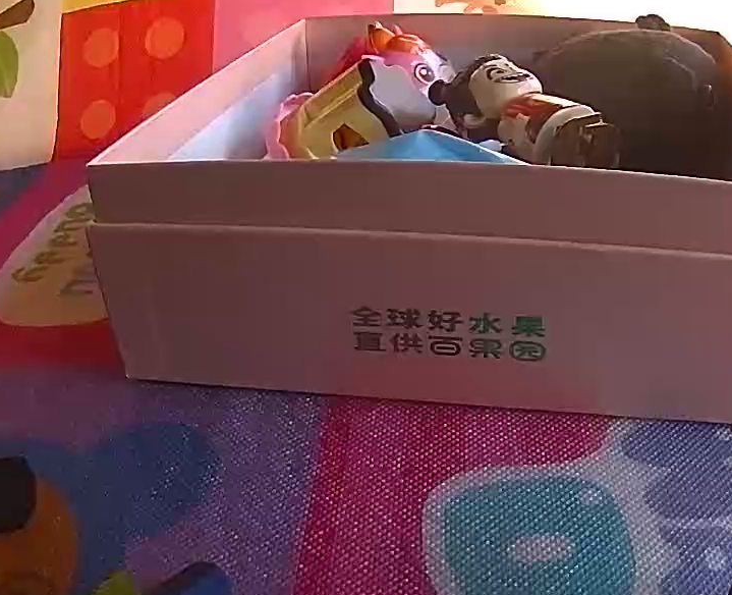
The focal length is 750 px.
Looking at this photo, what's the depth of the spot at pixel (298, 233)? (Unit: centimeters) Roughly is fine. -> 18 cm
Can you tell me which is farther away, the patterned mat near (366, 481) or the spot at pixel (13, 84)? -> the spot at pixel (13, 84)
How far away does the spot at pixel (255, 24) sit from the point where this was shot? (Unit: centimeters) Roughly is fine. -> 40 cm
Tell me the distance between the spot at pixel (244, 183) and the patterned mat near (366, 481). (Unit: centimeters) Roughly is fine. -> 8 cm
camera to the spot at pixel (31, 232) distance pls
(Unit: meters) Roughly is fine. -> 0.33 m
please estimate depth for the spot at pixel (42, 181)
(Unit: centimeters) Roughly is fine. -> 39 cm
